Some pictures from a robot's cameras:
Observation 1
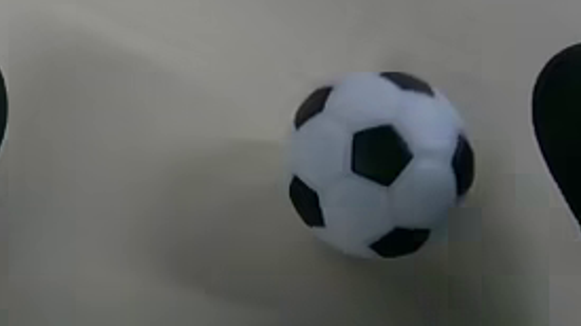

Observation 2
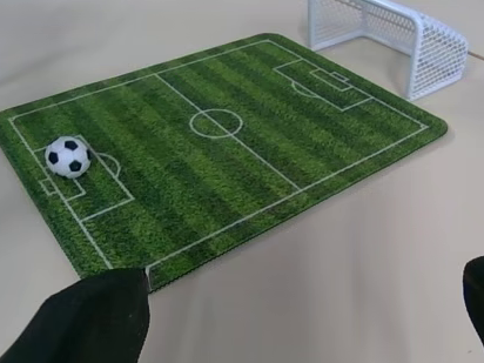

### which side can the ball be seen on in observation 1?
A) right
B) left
A) right

